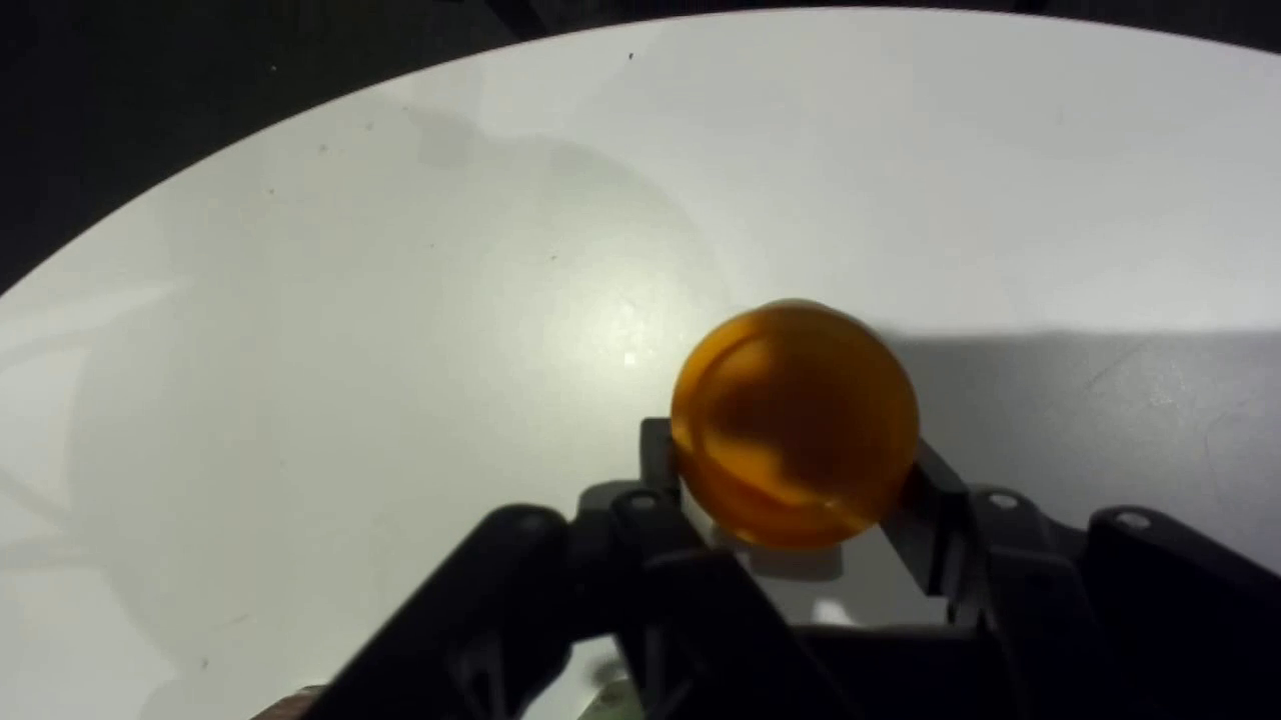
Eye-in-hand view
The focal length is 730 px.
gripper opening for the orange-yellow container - 5.0 centimeters.
